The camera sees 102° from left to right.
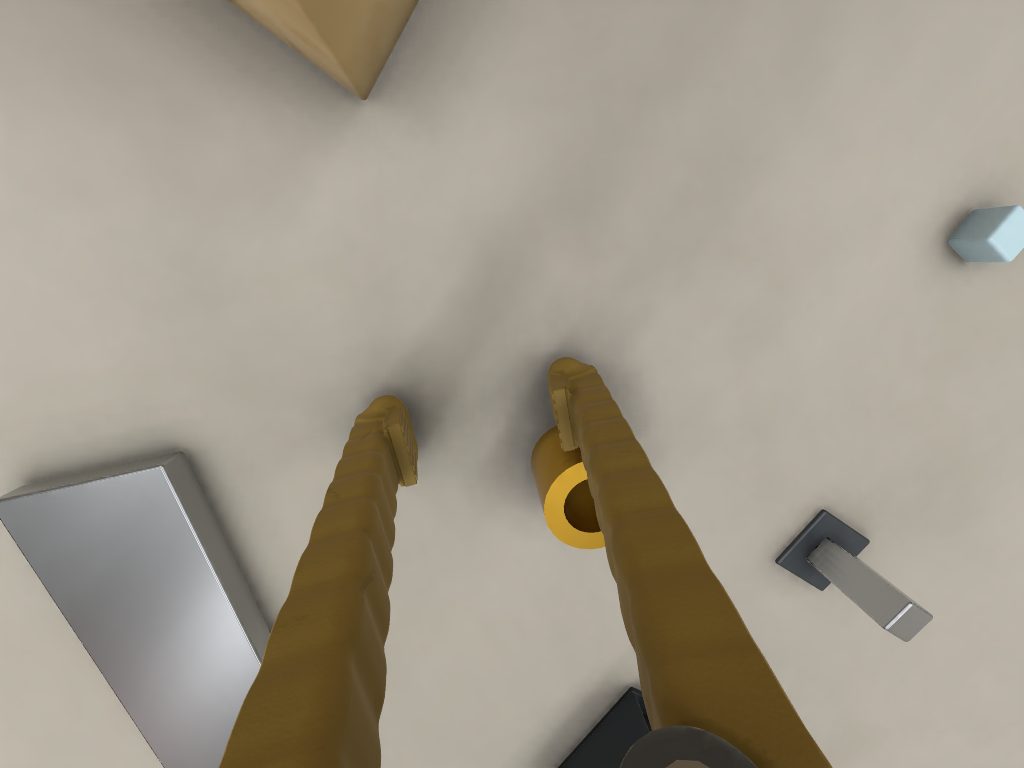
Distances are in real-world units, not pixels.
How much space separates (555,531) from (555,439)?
0.050 m

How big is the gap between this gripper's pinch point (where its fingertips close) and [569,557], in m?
0.123

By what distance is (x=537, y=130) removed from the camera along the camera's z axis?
206 mm

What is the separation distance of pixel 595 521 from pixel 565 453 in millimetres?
42

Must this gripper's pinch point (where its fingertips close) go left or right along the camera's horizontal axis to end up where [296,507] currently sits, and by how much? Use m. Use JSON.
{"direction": "left", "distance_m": 0.113}

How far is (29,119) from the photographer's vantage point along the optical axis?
0.186 metres

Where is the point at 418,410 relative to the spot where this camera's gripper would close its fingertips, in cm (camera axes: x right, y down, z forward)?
(-3.7, -0.1, 0.8)

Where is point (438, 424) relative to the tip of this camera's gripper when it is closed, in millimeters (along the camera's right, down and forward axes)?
(-26, 7, 12)

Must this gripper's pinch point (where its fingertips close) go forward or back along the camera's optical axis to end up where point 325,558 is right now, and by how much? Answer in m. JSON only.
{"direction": "back", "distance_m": 0.125}

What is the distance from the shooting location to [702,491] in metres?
0.274

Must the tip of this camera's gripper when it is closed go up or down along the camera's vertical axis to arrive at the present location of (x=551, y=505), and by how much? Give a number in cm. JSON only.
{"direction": "down", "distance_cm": 4.4}

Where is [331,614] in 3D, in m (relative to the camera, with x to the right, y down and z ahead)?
(-0.038, 0.049, 0.089)

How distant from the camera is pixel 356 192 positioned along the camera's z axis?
206 millimetres

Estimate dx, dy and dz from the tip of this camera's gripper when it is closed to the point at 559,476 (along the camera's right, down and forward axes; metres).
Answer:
(0.040, 0.029, -0.028)

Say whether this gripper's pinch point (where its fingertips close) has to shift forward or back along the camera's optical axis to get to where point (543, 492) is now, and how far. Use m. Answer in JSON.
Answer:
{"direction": "back", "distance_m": 0.019}

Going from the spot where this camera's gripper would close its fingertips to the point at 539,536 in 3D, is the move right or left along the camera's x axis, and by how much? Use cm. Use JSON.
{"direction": "right", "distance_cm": 3.5}

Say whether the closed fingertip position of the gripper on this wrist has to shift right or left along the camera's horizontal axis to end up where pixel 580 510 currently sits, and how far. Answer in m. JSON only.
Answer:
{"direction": "right", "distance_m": 0.055}

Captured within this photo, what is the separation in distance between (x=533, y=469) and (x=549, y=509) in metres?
0.038

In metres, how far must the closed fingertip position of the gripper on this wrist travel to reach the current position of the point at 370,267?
0.097

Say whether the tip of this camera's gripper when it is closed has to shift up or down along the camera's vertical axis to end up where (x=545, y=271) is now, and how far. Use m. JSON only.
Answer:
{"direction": "up", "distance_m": 0.077}
